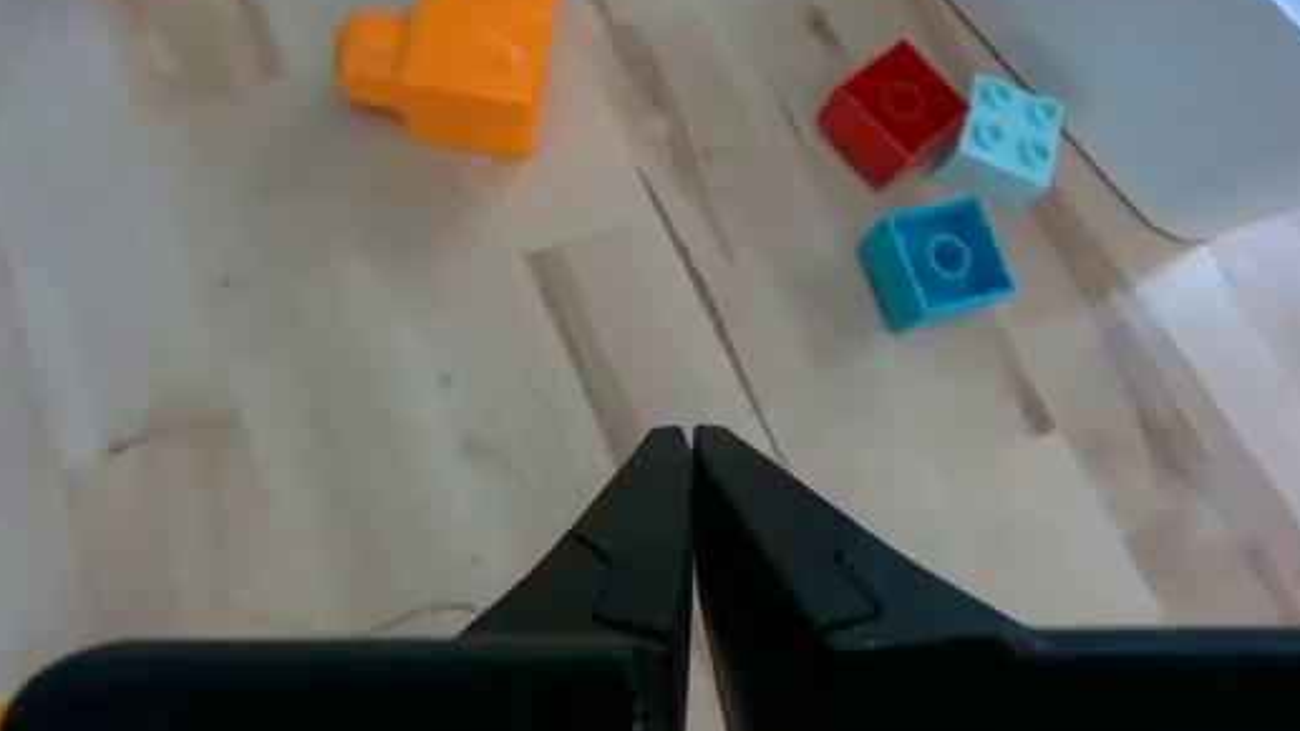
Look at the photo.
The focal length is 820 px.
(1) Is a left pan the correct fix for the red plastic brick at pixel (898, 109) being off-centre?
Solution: no
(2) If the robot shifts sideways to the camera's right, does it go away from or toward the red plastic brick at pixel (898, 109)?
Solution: toward
